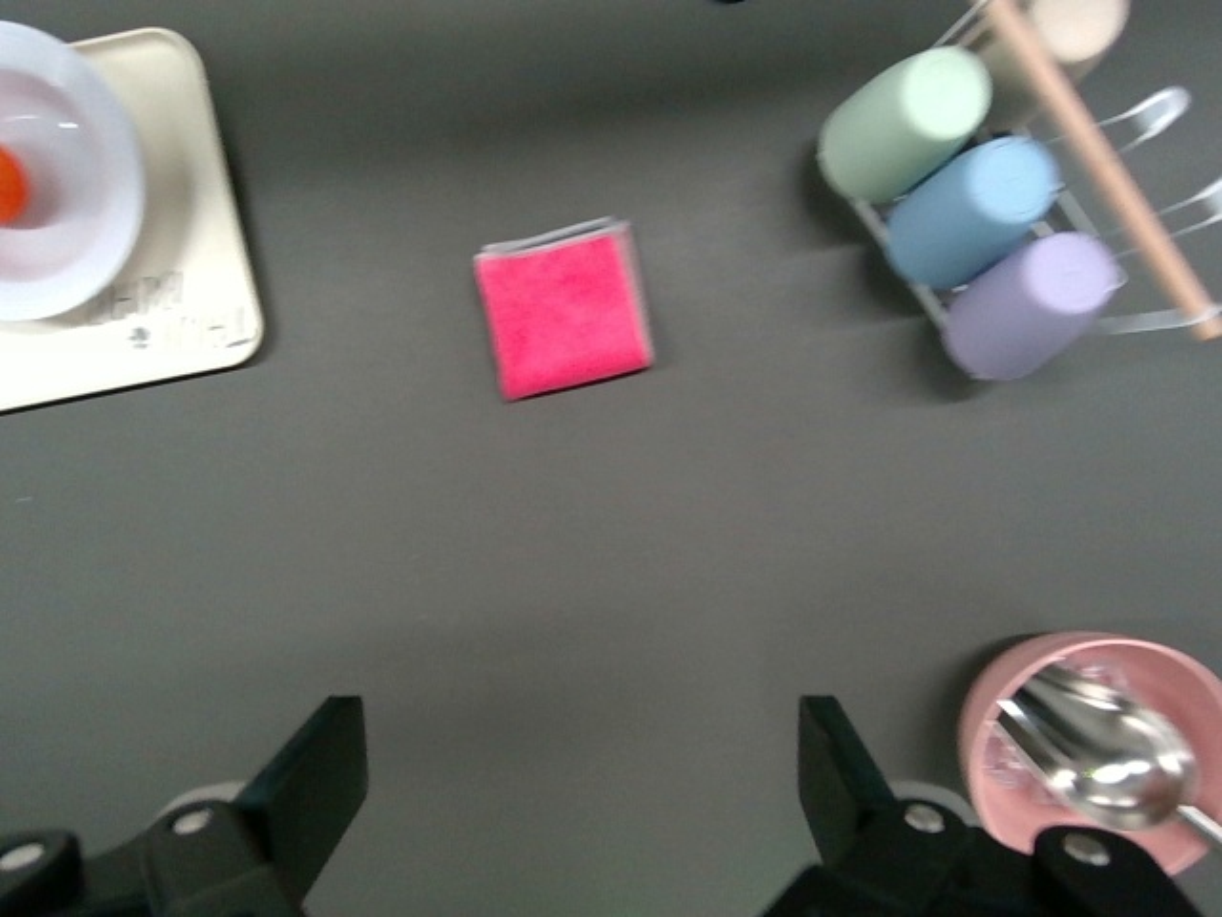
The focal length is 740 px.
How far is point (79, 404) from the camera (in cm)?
61.9
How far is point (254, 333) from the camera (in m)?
0.605
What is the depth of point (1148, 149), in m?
0.569
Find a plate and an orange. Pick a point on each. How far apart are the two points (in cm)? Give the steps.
Plate: at (67, 172), depth ≈ 59.7 cm
Orange: at (10, 188), depth ≈ 56.6 cm
Offset in the image plane ≈ 3.2 cm
Depth offset = 59.7 − 56.6 = 3.1 cm
Distance = √(offset in the image plane² + depth offset²) = √(3.2² + 3.1²) = 4.5 cm
